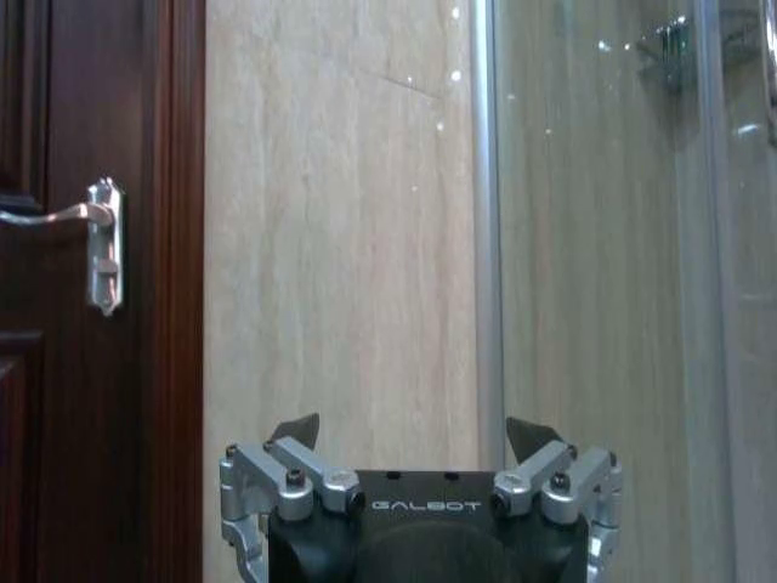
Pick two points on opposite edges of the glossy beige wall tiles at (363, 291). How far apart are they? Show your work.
Real size ≈ 49.5 cm
Endpoints: (204, 291), (474, 291)
Size in pixels = 474 - 204 = 270 px
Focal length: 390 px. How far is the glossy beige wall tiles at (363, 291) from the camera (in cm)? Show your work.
Depth = focal length · real size / size in pixels = 390 · 49.5 / 270 = 71.5 cm
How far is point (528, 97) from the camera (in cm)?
74.9
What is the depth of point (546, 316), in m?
0.704
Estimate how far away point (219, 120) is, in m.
0.585
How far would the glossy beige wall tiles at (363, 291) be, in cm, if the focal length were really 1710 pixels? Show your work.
Depth = focal length · real size / size in pixels = 1710 · 49.5 / 270 = 313.5 cm
